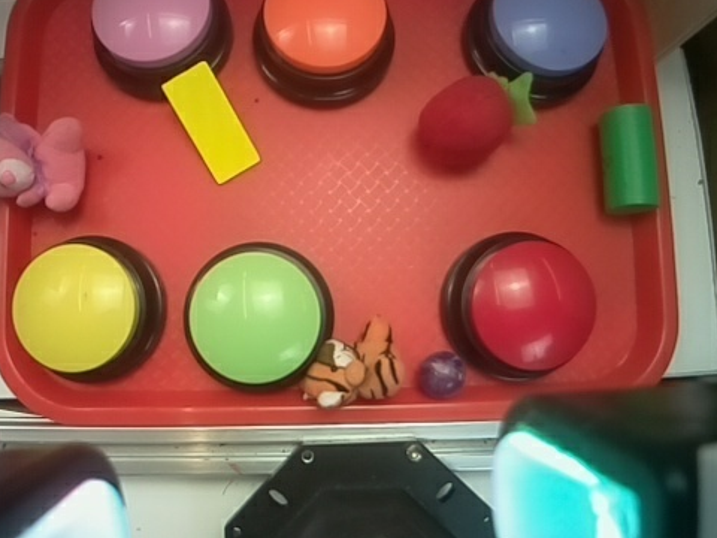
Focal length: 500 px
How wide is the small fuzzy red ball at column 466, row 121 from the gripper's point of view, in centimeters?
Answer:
Around 5.7 centimeters, I'd say.
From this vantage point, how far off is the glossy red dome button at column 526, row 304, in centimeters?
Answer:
Roughly 26.7 centimeters.
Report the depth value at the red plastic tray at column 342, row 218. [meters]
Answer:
Close to 0.307 meters.
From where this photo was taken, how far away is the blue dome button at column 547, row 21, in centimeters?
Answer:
The blue dome button at column 547, row 21 sits about 27.7 centimeters away.
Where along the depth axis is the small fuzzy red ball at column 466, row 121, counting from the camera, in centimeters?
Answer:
About 27.0 centimeters.
